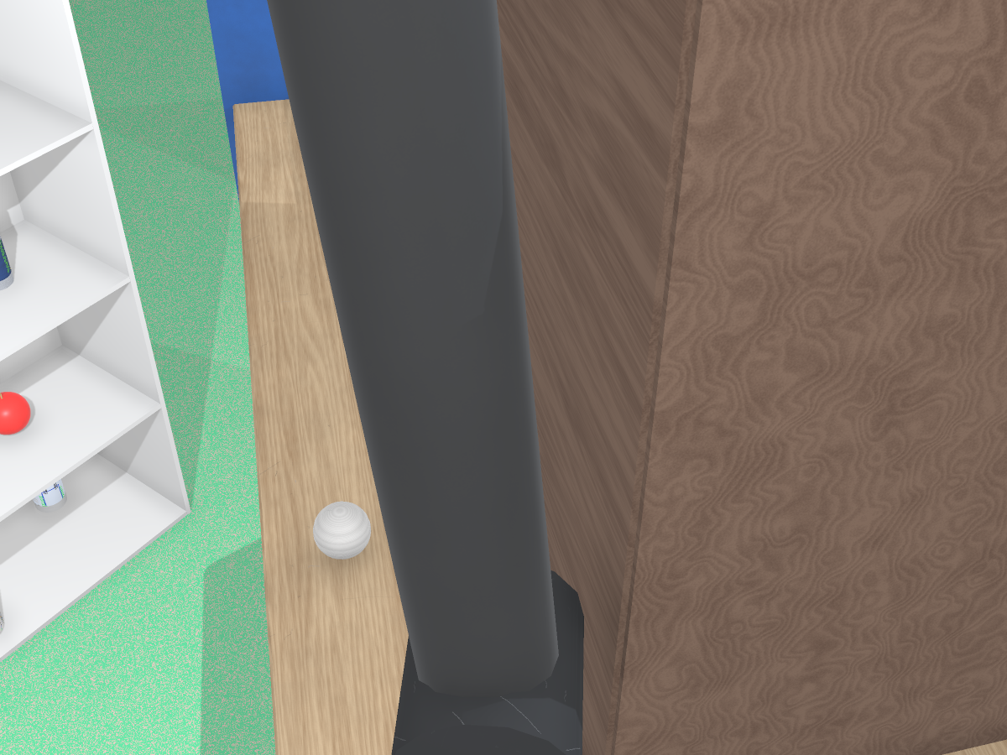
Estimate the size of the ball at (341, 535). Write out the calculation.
Real size ≈ 3.9 cm
Opposite edges: (341, 502), (341, 559)
Size in pixels = 559 − 502 = 57 px
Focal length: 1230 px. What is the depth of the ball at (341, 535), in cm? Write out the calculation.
Distance from the camera = focal length × real size ÷ size in pixels = 1230 × 3.9 ÷ 57 = 84.2 cm
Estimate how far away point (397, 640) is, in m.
0.807
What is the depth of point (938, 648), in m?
0.663
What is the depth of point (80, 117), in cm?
161.7
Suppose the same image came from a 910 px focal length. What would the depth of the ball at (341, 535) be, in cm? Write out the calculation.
Distance from the camera = focal length × real size ÷ size in pixels = 910 × 3.9 ÷ 57 = 62.3 cm
